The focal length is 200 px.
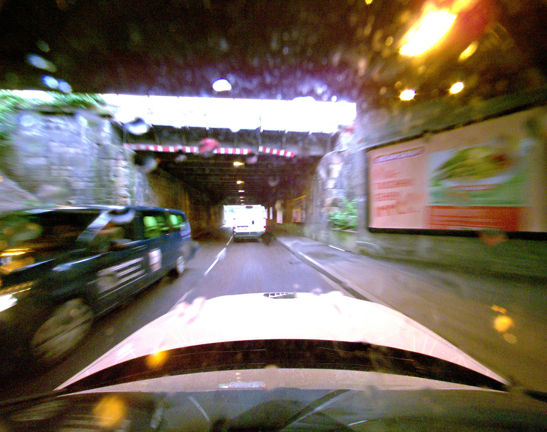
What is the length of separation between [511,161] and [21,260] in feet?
27.7

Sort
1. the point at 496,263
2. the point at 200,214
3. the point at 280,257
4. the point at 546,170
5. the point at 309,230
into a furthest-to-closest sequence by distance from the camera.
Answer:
the point at 200,214 > the point at 309,230 > the point at 280,257 > the point at 496,263 > the point at 546,170

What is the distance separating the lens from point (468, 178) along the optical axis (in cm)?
505

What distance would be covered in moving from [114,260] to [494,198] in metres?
7.71

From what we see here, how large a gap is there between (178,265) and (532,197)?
8202 millimetres

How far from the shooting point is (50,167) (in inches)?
318

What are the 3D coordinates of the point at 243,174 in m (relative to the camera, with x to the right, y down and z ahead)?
(-2.41, -2.85, 14.63)

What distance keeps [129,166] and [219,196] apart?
66.8 ft

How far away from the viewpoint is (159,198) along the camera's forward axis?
11.7 meters

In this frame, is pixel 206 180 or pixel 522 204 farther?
pixel 206 180

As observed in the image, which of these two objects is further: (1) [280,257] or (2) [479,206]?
(1) [280,257]

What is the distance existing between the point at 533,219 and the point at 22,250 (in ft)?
27.7

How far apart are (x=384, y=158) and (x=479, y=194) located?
2.52m

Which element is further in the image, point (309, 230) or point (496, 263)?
point (309, 230)

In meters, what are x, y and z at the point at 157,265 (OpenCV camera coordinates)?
(-2.47, 1.02, 4.20)

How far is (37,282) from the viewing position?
81.5 inches

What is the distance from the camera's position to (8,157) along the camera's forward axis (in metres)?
7.82

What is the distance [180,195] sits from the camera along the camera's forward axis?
50.5 feet

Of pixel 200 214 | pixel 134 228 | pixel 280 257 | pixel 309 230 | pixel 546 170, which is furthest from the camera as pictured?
pixel 200 214

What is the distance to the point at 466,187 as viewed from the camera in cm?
511

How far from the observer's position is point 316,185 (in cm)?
1147

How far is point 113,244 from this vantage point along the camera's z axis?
10.1ft

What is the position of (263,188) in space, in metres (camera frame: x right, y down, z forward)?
(-1.52, -2.83, 22.35)
